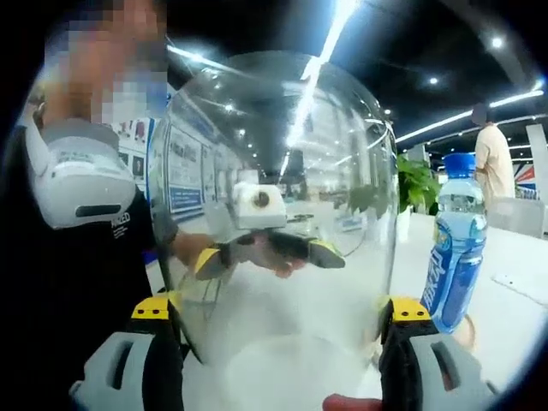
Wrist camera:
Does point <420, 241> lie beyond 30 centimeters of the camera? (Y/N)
Y
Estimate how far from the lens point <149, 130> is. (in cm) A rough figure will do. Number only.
143
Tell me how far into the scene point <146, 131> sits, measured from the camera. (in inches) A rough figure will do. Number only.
55
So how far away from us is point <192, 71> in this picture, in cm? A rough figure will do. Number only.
188
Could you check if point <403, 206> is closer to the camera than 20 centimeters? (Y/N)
N
